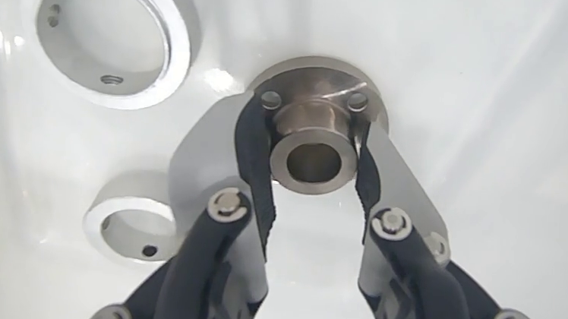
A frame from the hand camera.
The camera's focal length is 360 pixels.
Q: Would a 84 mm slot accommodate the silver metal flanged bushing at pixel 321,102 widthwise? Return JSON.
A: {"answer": true}
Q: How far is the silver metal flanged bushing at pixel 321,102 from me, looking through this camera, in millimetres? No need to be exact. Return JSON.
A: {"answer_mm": 125}
